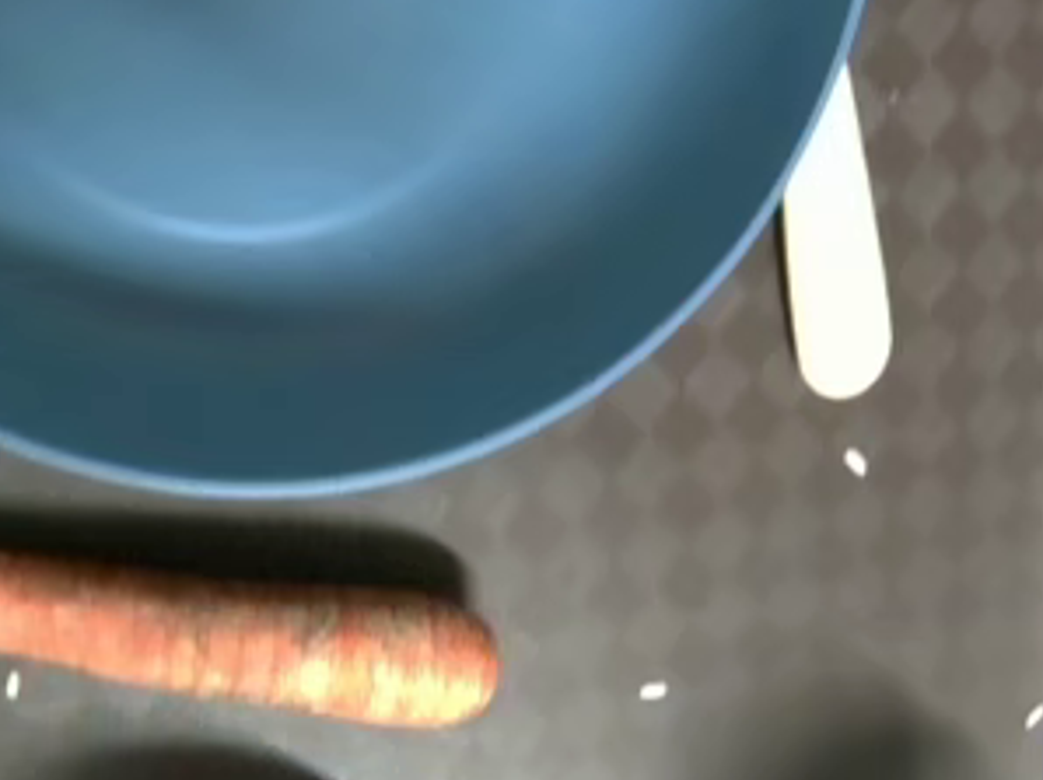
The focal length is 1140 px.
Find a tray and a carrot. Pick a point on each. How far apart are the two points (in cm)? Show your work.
Tray: pixel (810, 592), depth ≈ 26.3 cm
Carrot: pixel (376, 655), depth ≈ 21.5 cm
Gap in the image plane ≈ 10.1 cm
Depth gap = 26.3 - 21.5 = 4.8 cm
Straight-line distance = sqrt(gap in the image plane^2 + depth gap^2) = sqrt(10.1^2 + 4.8^2) = 11.2 cm
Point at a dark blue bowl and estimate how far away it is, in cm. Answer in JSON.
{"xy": [250, 208], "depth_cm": 21.6}
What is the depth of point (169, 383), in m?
0.20
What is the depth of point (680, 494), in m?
0.25
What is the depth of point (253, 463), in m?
0.18
